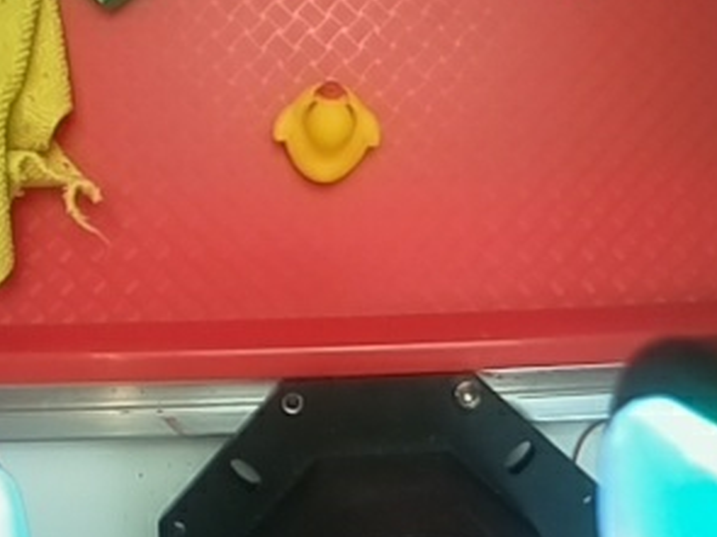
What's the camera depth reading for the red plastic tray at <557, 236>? 0.282 meters.
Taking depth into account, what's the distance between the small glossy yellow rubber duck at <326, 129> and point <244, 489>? 0.120 meters.
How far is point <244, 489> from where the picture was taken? 0.267 meters.
